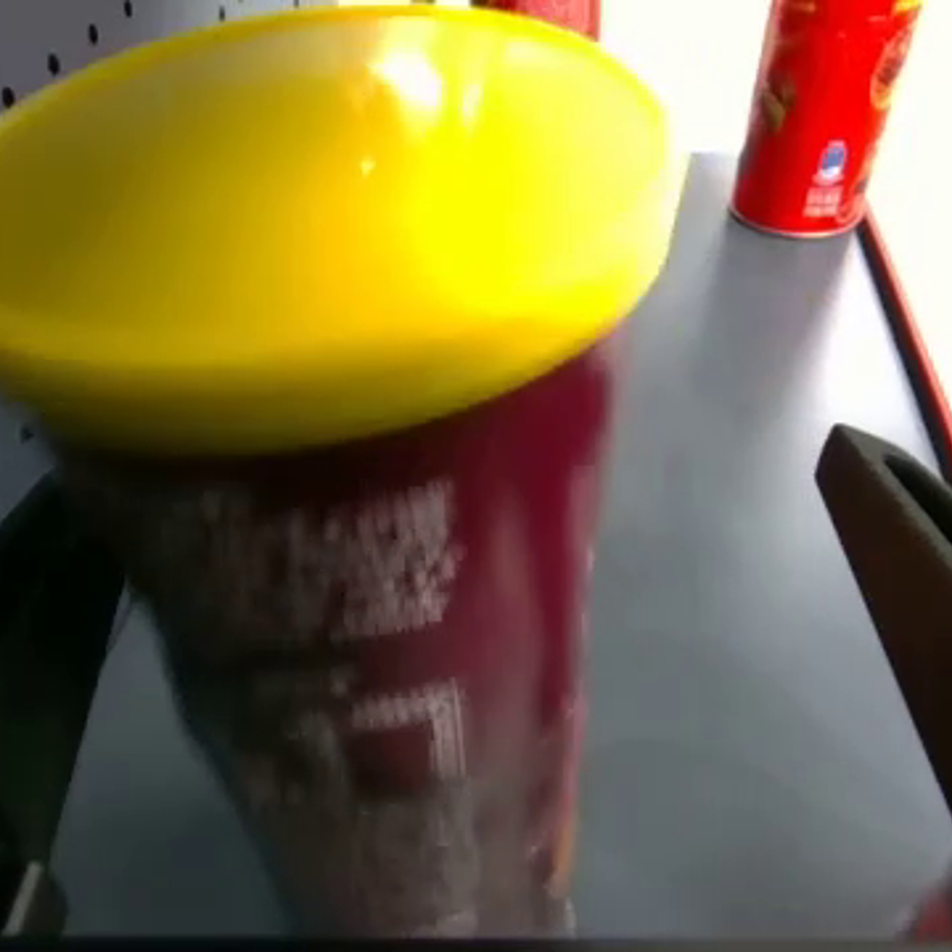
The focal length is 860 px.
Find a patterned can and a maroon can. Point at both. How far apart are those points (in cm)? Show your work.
Patterned can: pixel (834, 54), depth ~ 39.0 cm
Maroon can: pixel (358, 569), depth ~ 7.7 cm
Difference in the image plane ~ 28.2 cm
Depth difference = 39.0 - 7.7 = 31.3 cm
Straight-line distance = sqrt(difference in the image plane**2 + depth difference**2) = sqrt(28.2**2 + 31.3**2) = 42.1 cm
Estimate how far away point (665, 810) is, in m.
0.24
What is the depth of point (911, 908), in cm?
21.4
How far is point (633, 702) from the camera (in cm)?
26.8
